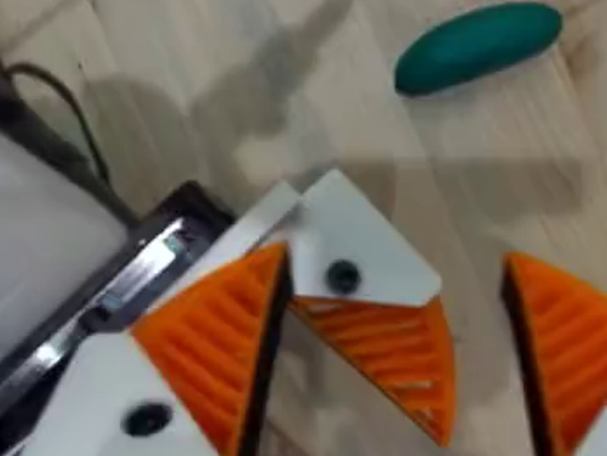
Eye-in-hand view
range to the point at (586, 411) (cm) = 11.5
the point at (195, 430) vs the dark green vegetable near (475, 47) farther = dark green vegetable near (475, 47)
depth order the point at (91, 32) vs the point at (167, 383) - farther = point at (91, 32)
viewer distance to the point at (409, 268) (cm) = 19.6
distant one of the point at (4, 402), the point at (72, 395) = point at (4, 402)
the point at (409, 268) to the dark green vegetable near (475, 47) dist (cm) = 17.0
true distance the point at (195, 430) to the point at (586, 411) (cm) = 7.3
